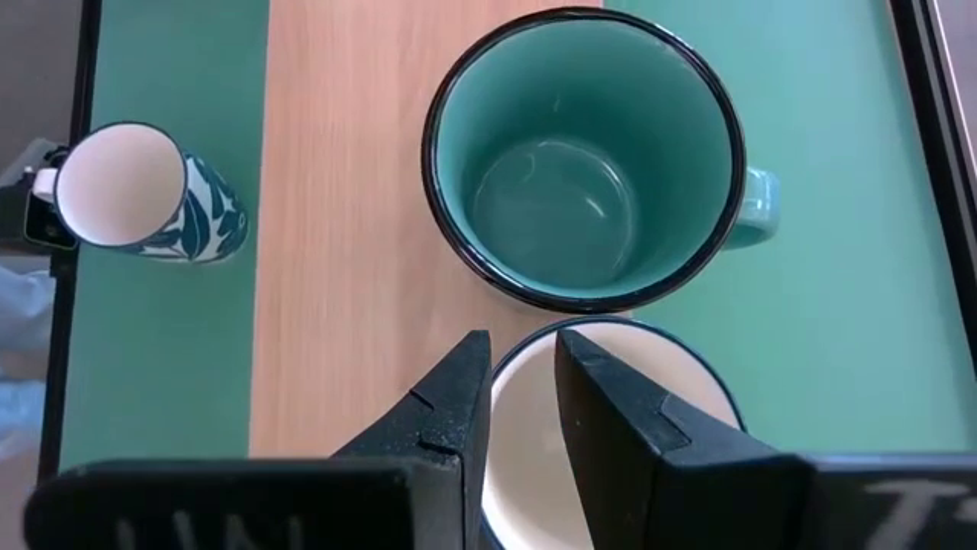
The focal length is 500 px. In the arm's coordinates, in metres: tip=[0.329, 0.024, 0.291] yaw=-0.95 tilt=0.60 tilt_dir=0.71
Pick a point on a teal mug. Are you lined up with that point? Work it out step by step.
Teal mug: pixel (582, 153)
Where the gripper would land, going straight down: (528, 367)
Error right in the picture ≈ 0.032 m
Error up in the picture ≈ 0.114 m
Picture right, in the arm's axes = (cos(yaw), sin(yaw)) = (cos(-0.95), sin(-0.95)) = (0.582, -0.813)
Picture up, in the arm's axes = (-sin(yaw), cos(yaw)) = (0.813, 0.582)
Move = error right × picture right + error up × picture up = 0.032 × (0.582, -0.813) + 0.114 × (0.813, 0.582) = (0.111, 0.040) m
New position = tip + move = (0.329, 0.024) + (0.111, 0.040) = (0.440, 0.064) m
Length of the move = √(0.111² + 0.040²) = 0.118 m
Lined up (within 0.02 m)? 0.118 ≥ 0.02, so no
